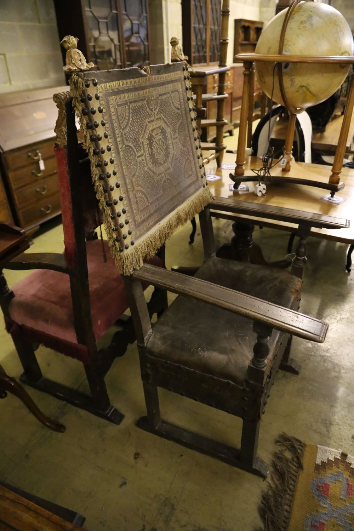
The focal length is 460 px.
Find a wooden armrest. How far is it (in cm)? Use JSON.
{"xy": [235, 302], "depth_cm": 115.4}
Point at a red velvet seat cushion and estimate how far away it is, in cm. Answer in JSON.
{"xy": [56, 297], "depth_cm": 150.8}
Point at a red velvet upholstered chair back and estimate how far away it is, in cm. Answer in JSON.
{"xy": [66, 190], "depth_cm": 122.2}
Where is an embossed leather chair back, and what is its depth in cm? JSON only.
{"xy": [142, 155], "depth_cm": 130.9}
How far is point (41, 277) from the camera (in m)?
1.60
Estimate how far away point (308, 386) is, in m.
1.74
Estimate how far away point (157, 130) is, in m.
1.38
